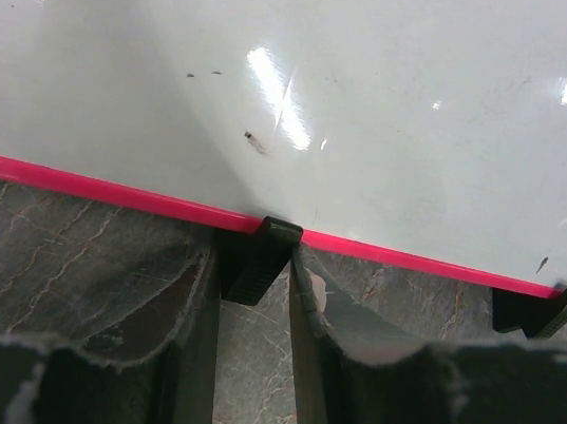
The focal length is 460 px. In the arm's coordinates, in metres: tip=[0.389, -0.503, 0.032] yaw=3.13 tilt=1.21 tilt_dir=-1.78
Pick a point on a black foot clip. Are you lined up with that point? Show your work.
Black foot clip: at (537, 315)
Going straight down, the gripper lands at: (254, 253)
Offset right in the image: about 0.147 m
Offset up in the image: about -0.020 m
Image right, in the arm's axes = (cos(yaw), sin(yaw)) = (cos(3.13), sin(3.13)) = (-1.000, 0.012)
Image up, in the arm's axes = (-sin(yaw), cos(yaw)) = (-0.012, -1.000)
Move = offset right * image right + offset up * image up = 0.147 * (-1.000, 0.012) + (-0.020) * (-0.012, -1.000) = (-0.147, 0.022) m
Goal = tip + move = (0.389, -0.503) + (-0.147, 0.022) = (0.242, -0.481) m
Distance to move = sqrt((-0.147)^2 + 0.022^2) = 0.149 m
Lined up (within 0.02 m)? 0.149 >= 0.02, so no
